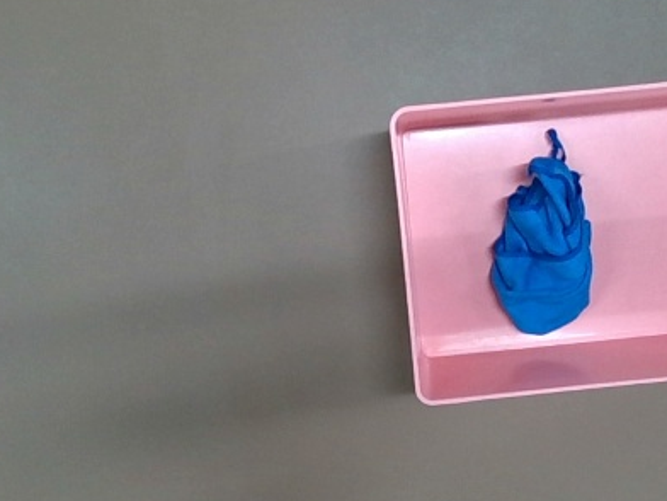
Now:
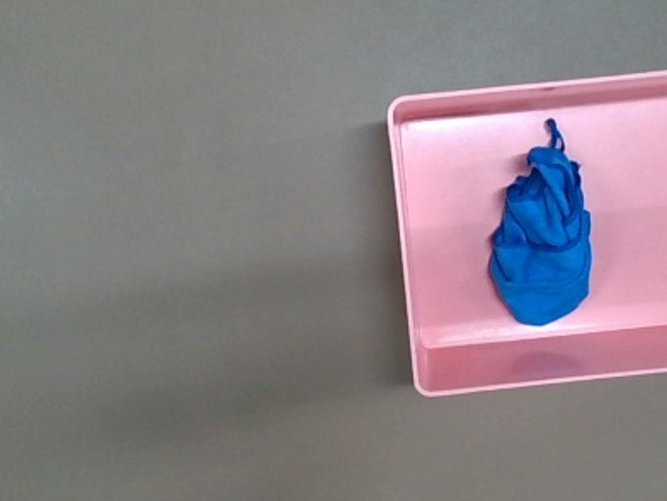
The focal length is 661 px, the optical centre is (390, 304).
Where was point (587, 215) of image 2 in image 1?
[588, 225]
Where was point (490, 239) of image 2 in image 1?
[492, 248]
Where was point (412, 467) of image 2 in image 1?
[413, 476]
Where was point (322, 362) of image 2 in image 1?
[324, 370]
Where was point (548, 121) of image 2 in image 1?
[549, 132]
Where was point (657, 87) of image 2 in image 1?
[657, 98]
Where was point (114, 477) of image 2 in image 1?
[116, 485]
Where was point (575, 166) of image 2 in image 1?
[576, 176]
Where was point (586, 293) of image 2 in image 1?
[587, 303]
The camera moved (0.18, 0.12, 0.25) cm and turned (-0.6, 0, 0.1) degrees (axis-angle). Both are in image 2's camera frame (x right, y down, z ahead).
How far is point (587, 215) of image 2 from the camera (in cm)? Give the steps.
Match in image 1: (588, 225)
Lens distortion: small
Without the rotation = (588, 225) rotated by (0.6, 0, -0.1) degrees = (588, 218)
Shift in y = 218 - 215 = 3 px, too small to triangulate
Depth ≈ 58.7 cm
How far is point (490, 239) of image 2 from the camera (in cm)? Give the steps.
Match in image 1: (492, 248)
Lens distortion: small
Without the rotation = (492, 248) rotated by (0.6, 0, -0.1) degrees = (492, 241)
Shift in x = 492 - 490 = 2 px, too small to triangulate
Depth ≈ 61.6 cm
